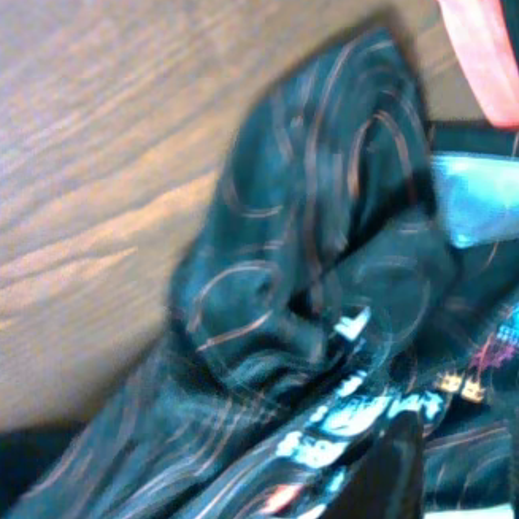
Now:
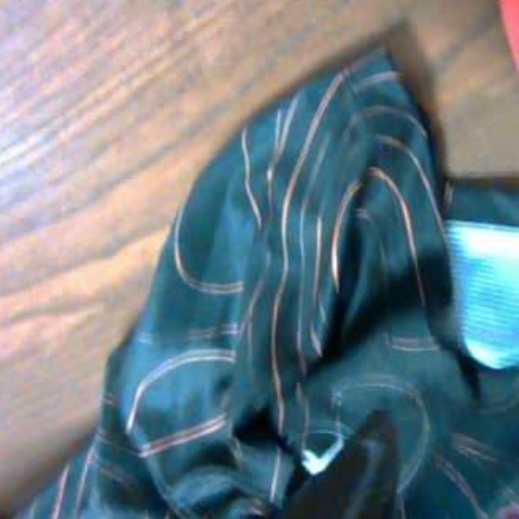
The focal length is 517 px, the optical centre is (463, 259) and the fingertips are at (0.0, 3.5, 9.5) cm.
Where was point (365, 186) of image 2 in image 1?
[372, 125]
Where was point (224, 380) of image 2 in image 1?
[266, 285]
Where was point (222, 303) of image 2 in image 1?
[261, 225]
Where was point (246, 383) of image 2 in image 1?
[288, 278]
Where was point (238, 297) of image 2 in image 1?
[275, 218]
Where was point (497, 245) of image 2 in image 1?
[468, 167]
